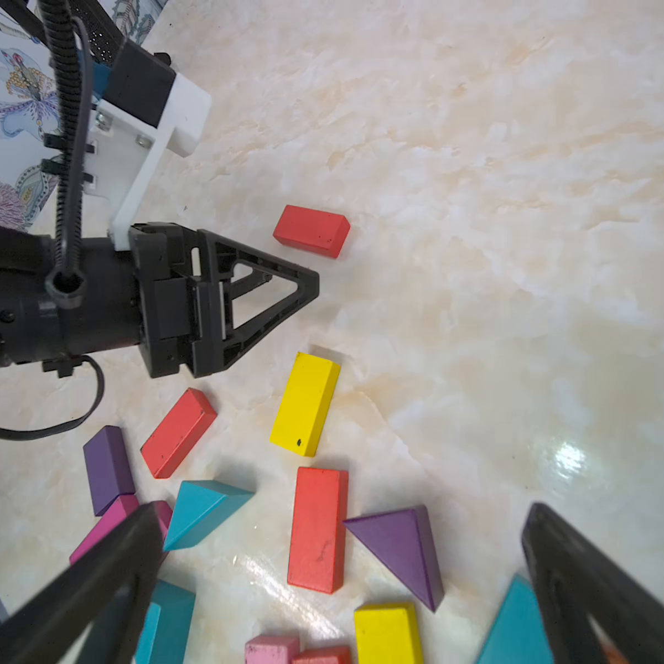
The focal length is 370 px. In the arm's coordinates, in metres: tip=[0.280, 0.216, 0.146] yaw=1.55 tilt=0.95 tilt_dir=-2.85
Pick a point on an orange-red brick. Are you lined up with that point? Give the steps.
Orange-red brick: pixel (320, 530)
Where the gripper would land if lowered vertically: (438, 514)
Offset right in the picture ≈ -0.067 m
Offset up in the picture ≈ -0.008 m
Picture right, in the arm's axes = (cos(yaw), sin(yaw)) = (cos(1.55), sin(1.55)) = (0.021, 1.000)
Picture up, in the arm's axes = (-sin(yaw), cos(yaw)) = (-1.000, 0.021)
Move = offset right · picture right + offset up · picture up = -0.067 · (0.021, 1.000) + (-0.008) · (-1.000, 0.021) = (0.007, -0.067) m
Goal = tip + move = (0.280, 0.216) + (0.007, -0.067) = (0.287, 0.149) m
Distance to move = √(0.007² + (-0.067)²) = 0.067 m
Lined up (within 0.02 m)? 0.067 ≥ 0.02, so no
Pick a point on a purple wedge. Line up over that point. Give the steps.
Purple wedge: pixel (401, 546)
Where the gripper would land if lowered vertically: (438, 514)
Offset right in the picture ≈ -0.015 m
Offset up in the picture ≈ -0.012 m
Picture right, in the arm's axes = (cos(yaw), sin(yaw)) = (cos(1.55), sin(1.55)) = (0.021, 1.000)
Picture up, in the arm's axes = (-sin(yaw), cos(yaw)) = (-1.000, 0.021)
Move = offset right · picture right + offset up · picture up = -0.015 · (0.021, 1.000) + (-0.012) · (-1.000, 0.021) = (0.012, -0.015) m
Goal = tip + move = (0.280, 0.216) + (0.012, -0.015) = (0.292, 0.201) m
Distance to move = √(0.012² + (-0.015)²) = 0.019 m
Lined up already (within 0.02 m)? 0.019 < 0.02, so yes
